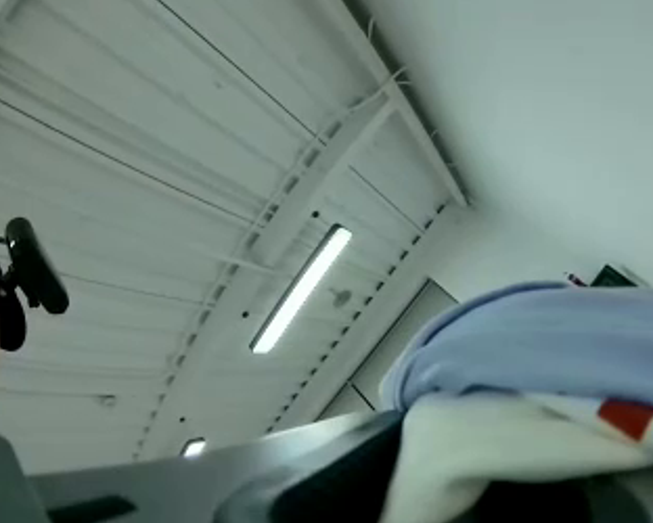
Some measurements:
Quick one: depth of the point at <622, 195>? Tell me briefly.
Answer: Around 89 cm.
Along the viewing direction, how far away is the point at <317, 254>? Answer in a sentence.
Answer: Its depth is about 188 cm.
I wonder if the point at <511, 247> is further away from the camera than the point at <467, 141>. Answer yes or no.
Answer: yes
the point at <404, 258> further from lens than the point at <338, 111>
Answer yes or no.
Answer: yes
